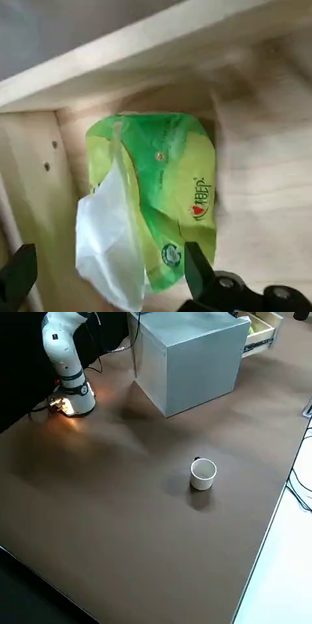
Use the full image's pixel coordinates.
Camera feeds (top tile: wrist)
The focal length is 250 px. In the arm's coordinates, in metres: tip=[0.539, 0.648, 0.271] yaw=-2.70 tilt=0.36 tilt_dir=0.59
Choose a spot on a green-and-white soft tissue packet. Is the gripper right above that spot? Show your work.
Green-and-white soft tissue packet: pixel (151, 194)
Going straight down, the gripper lands at: (112, 245)
Gap right in the image: about 0.019 m
Gap up in the image: about 0.028 m
Image right, in the arm's axes = (cos(yaw), sin(yaw)) = (cos(-2.70), sin(-2.70)) = (-0.904, -0.427)
Image up, in the arm's axes = (-sin(yaw), cos(yaw)) = (0.427, -0.904)
Move = gap right * image right + gap up * image up = 0.019 * (-0.904, -0.427) + 0.028 * (0.427, -0.904) = (-0.005, -0.033) m
Goal = tip + move = (0.539, 0.648) + (-0.005, -0.033) = (0.534, 0.615) m
Length of the move = sqrt((-0.005)^2 + (-0.033)^2) = 0.033 m
Lined up (within 0.02 m)? 0.033 >= 0.02, so no
